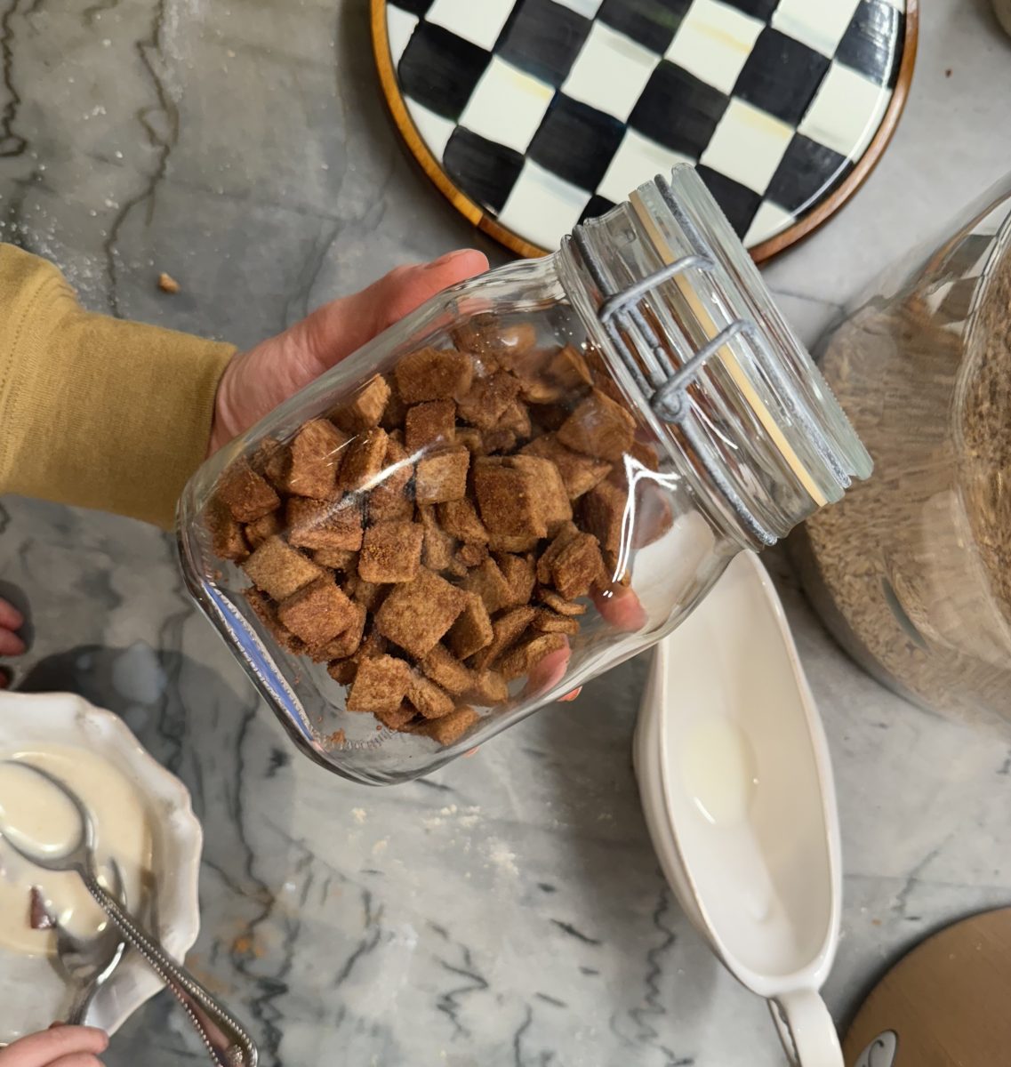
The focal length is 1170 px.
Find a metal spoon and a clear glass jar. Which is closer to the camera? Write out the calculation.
Metal spoon: at (92, 955), depth ≈ 44.1 cm
Clear glass jar: at (515, 487), depth ≈ 30.8 cm
Depths: 30.8 < 44.1
Closer: clear glass jar
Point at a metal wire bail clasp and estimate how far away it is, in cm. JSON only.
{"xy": [661, 363], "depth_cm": 30.7}
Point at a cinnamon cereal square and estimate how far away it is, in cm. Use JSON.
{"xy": [421, 613], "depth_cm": 31.5}
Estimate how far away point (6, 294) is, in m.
0.415
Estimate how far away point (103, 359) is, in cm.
42.6
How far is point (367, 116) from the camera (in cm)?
48.8
